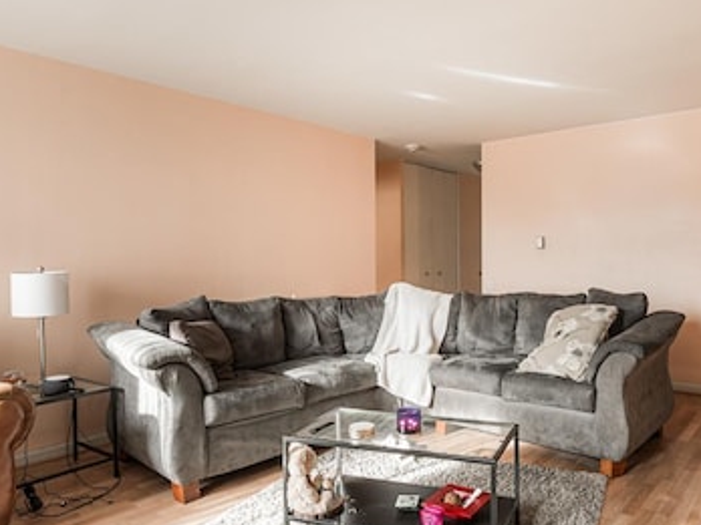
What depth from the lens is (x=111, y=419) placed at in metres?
3.40

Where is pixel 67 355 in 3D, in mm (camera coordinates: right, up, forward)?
(-1696, -584, 3800)

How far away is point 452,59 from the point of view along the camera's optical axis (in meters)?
3.41

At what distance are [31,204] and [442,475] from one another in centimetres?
284

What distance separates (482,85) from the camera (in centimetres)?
386

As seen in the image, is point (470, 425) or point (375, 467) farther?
point (375, 467)

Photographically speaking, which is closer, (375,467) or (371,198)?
(375,467)

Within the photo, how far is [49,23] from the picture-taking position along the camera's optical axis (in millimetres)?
3234

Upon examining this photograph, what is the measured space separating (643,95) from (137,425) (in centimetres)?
396

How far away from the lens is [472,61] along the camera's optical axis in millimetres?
3417

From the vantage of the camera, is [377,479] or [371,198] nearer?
[377,479]

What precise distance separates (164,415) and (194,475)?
13.0 inches

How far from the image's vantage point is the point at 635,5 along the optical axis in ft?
8.32

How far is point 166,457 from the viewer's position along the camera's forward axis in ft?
9.42

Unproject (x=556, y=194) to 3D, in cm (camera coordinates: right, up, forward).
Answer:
(198, 65, 516)

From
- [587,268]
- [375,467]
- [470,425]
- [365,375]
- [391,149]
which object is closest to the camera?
[470,425]

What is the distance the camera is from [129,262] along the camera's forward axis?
161 inches

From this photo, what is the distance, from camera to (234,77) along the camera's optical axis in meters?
3.98

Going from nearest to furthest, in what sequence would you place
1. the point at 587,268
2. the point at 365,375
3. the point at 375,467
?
the point at 375,467 < the point at 365,375 < the point at 587,268

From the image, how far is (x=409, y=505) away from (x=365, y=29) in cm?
236

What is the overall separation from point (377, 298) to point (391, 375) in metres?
0.88

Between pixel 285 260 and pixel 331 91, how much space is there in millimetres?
1545

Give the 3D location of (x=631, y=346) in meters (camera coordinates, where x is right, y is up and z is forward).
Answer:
(1.48, -0.44, 2.73)
